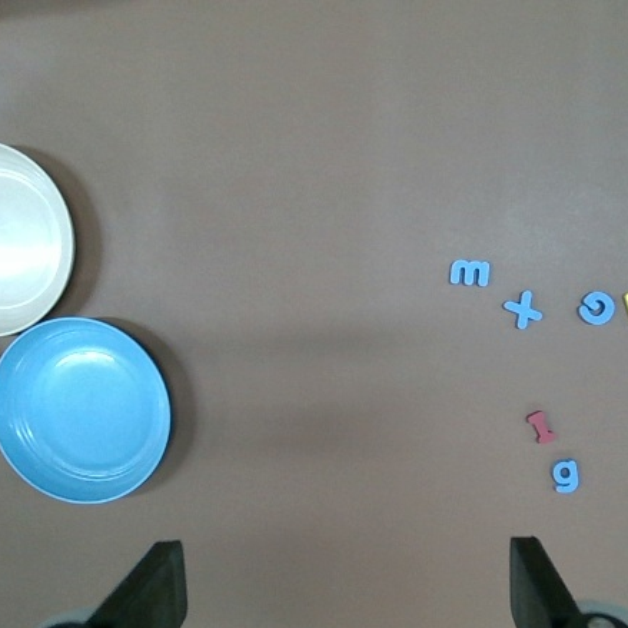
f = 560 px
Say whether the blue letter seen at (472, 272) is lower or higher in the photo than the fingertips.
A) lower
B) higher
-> B) higher
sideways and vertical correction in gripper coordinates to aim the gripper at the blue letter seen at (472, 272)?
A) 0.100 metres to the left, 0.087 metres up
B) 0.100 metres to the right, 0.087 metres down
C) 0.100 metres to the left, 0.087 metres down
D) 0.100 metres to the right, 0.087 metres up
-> D) 0.100 metres to the right, 0.087 metres up
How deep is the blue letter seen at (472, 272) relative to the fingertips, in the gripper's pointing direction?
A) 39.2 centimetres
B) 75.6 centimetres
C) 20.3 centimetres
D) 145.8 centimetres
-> A) 39.2 centimetres
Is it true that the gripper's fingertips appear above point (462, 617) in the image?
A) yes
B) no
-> A) yes
